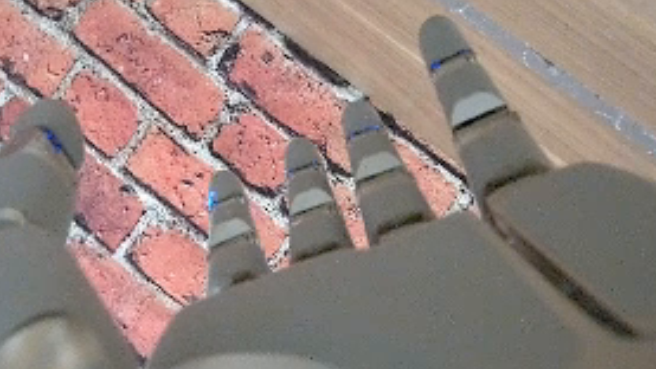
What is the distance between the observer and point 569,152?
431 mm

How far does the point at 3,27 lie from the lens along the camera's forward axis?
0.50 metres

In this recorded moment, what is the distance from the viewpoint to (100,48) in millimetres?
510

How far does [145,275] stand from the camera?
0.53 m

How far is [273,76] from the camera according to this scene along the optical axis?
0.53 m

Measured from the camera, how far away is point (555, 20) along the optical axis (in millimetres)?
287

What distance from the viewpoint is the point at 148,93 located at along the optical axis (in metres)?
0.52

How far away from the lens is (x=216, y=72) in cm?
52.5

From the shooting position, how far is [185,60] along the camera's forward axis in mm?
521
